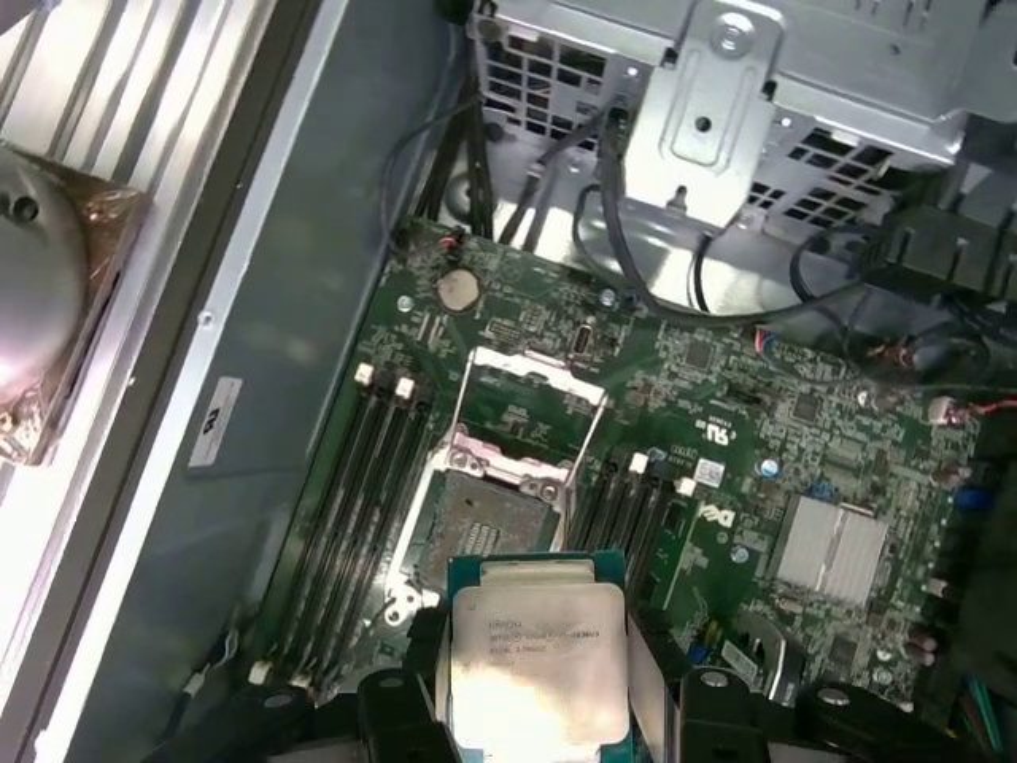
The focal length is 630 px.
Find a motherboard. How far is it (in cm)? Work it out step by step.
Location: (520, 412)
Edges: (320, 442), (921, 644)
Apparent span = √((921 - 320)² + (644 - 442)²) = 634 px
Physical span ≈ 30.5 cm
Depth = focal length × physical span / apparent span = 630 × 30.5 / 634 = 30.3 cm
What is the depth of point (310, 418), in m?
0.29
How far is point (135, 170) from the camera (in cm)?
34.7
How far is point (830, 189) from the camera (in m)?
0.28
